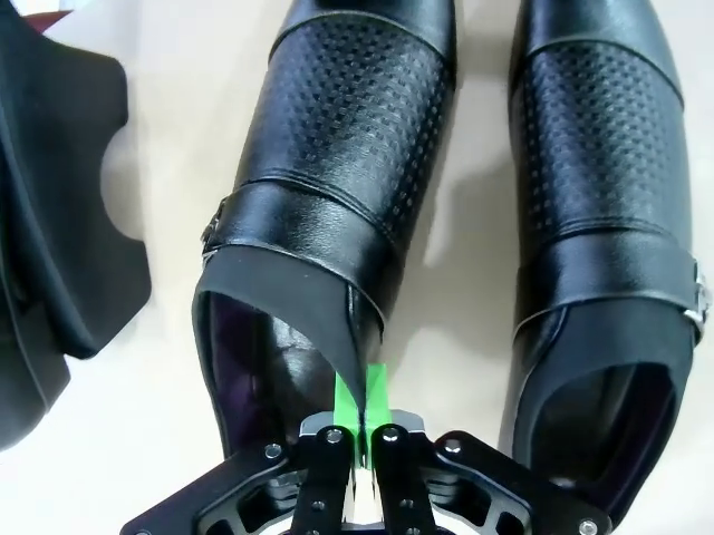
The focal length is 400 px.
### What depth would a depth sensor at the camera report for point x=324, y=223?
5 inches.

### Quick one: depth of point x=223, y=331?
6 inches.

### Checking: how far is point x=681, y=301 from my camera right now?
4 inches.

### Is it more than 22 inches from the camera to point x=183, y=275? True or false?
False.

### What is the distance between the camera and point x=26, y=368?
7 inches.

